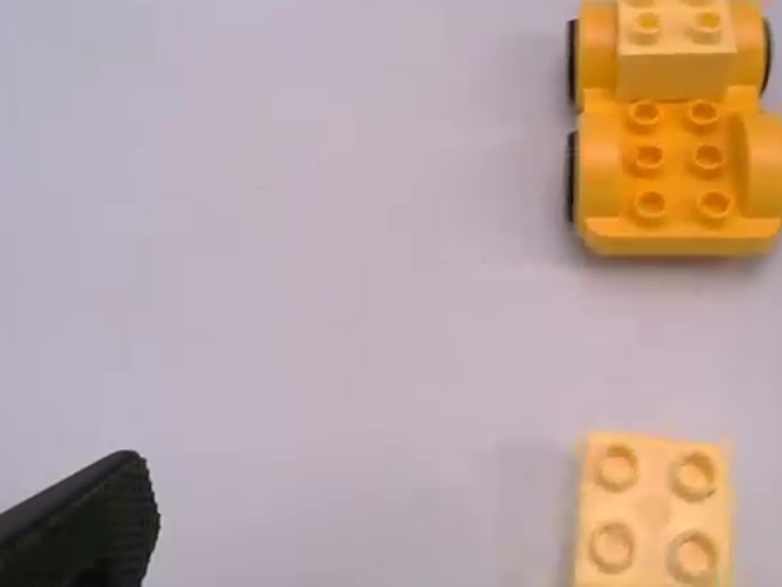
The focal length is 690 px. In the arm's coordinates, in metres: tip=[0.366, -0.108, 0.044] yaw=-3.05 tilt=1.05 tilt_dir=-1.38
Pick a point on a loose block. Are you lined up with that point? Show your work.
Loose block: pixel (652, 538)
Where the gripper would land if lowered vertically: (543, 570)
Offset right in the picture ≈ 0.024 m
Offset up in the picture ≈ 0.003 m
Picture right, in the arm's axes = (cos(yaw), sin(yaw)) = (cos(-3.05), sin(-3.05)) = (-0.996, -0.091)
Picture up, in the arm's axes = (-sin(yaw), cos(yaw)) = (0.091, -0.996)
Move = offset right × picture right + offset up × picture up = 0.024 × (-0.996, -0.091) + 0.003 × (0.091, -0.996) = (-0.024, -0.005) m
Goal = tip + move = (0.366, -0.108) + (-0.024, -0.005) = (0.342, -0.113) m
Distance to move = √((-0.024)² + (-0.005)²) = 0.025 m
Lined up (within 0.02 m)? 0.025 ≥ 0.02, so no
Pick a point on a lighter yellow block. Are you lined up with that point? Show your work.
Lighter yellow block: pixel (673, 41)
Where the gripper would land if lowered vertically: (543, 570)
Offset right in the picture ≈ 0.047 m
Offset up in the picture ≈ 0.127 m
Picture right, in the arm's axes = (cos(yaw), sin(yaw)) = (cos(-3.05), sin(-3.05)) = (-0.996, -0.091)
Picture up, in the arm's axes = (-sin(yaw), cos(yaw)) = (0.091, -0.996)
Move = offset right × picture right + offset up × picture up = 0.047 × (-0.996, -0.091) + 0.127 × (0.091, -0.996) = (-0.035, -0.131) m
Goal = tip + move = (0.366, -0.108) + (-0.035, -0.131) = (0.331, -0.239) m
Distance to move = √((-0.035)² + (-0.131)²) = 0.136 m
Lined up (within 0.02 m)? 0.136 ≥ 0.02, so no
